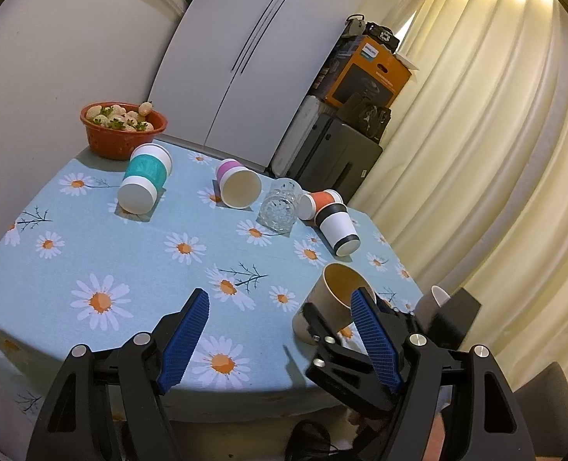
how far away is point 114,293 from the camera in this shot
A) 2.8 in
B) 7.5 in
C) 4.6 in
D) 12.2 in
B
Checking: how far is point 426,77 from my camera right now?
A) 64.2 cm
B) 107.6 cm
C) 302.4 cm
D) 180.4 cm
B
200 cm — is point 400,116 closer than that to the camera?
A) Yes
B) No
A
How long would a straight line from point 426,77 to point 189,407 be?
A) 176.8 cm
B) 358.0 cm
A
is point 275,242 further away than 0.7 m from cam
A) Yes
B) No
B
